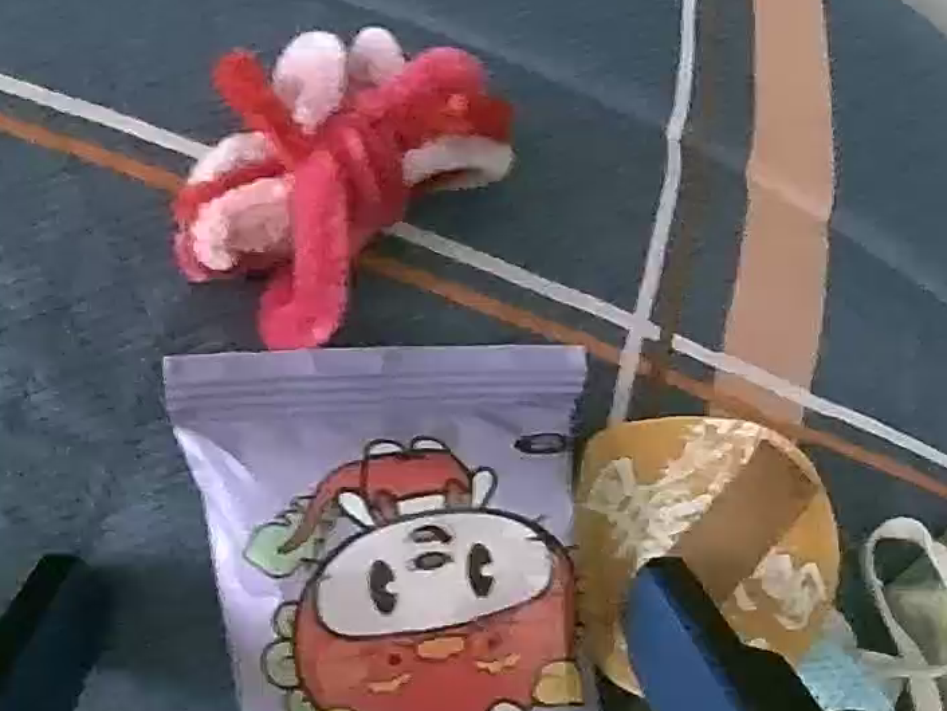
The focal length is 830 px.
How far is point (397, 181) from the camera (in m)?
0.121
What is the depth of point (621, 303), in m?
0.152
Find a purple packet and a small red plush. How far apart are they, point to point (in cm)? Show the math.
Purple packet: pixel (385, 498), depth ≈ 11.1 cm
Small red plush: pixel (348, 134), depth ≈ 11.7 cm
Offset in the image plane ≈ 5.2 cm
Depth offset = 11.7 - 11.1 = 0.6 cm
Distance = √(offset in the image plane² + depth offset²) = √(5.2² + 0.6²) = 5.2 cm
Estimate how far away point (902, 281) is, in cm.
17.5
